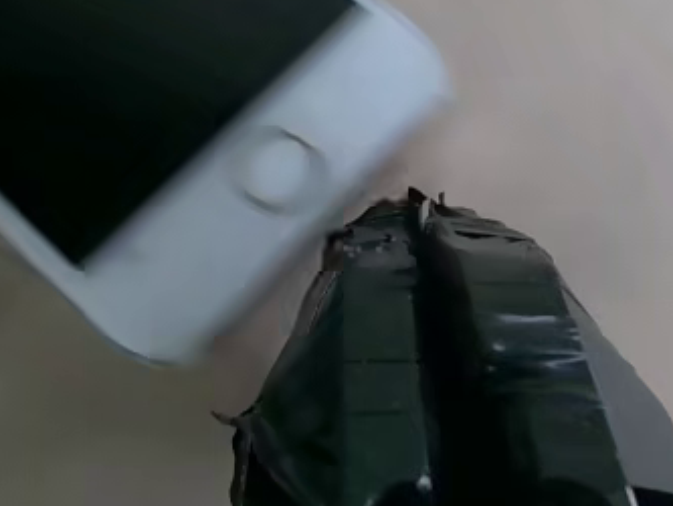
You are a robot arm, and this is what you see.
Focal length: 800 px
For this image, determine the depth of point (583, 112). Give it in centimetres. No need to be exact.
Looks like 11 cm.
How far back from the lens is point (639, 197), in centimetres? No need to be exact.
Estimated at 11 cm.
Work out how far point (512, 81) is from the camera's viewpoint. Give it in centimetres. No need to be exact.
It's about 11 cm away.
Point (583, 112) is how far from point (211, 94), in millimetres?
They're about 53 mm apart.
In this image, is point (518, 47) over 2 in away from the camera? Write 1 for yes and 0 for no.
1
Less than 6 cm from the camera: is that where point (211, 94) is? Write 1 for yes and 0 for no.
0
